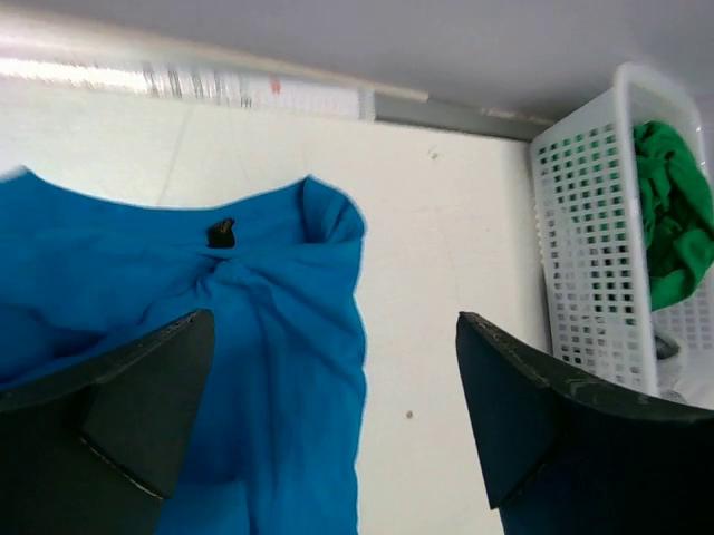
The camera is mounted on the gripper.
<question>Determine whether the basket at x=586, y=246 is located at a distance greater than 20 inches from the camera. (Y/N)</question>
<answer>N</answer>
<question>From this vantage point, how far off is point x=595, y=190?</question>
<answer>15.0 inches</answer>
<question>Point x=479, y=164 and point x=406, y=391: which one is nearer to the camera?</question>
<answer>point x=406, y=391</answer>
